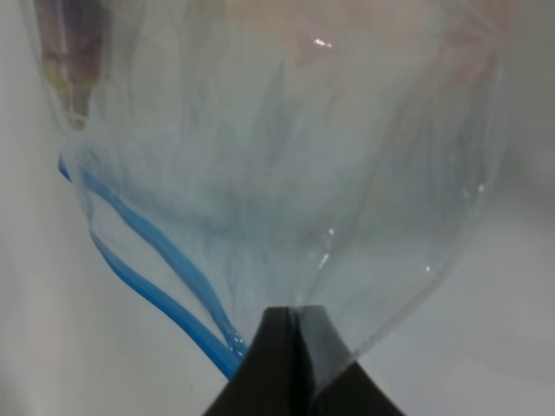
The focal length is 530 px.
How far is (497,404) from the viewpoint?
11.7 cm

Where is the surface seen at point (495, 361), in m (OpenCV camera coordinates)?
(0.047, 0.034, 0.117)

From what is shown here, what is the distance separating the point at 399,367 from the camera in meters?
0.135

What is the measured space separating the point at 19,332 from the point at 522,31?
1.356 feet

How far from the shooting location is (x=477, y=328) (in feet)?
0.389

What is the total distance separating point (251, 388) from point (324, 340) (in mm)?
20

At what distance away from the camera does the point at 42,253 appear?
342mm

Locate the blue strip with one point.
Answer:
(157, 296)

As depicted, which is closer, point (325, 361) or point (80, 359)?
point (325, 361)

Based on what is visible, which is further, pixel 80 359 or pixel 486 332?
pixel 80 359

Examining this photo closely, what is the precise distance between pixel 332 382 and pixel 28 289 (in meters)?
0.351

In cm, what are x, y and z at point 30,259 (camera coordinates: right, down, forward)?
(-16.8, 3.4, 36.0)

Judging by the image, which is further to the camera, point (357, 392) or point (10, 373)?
point (10, 373)

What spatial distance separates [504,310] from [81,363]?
300 millimetres

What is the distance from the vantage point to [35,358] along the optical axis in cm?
40.0

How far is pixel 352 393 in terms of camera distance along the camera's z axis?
8.2 cm

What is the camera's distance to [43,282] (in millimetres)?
356

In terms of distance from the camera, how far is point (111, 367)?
1.030ft
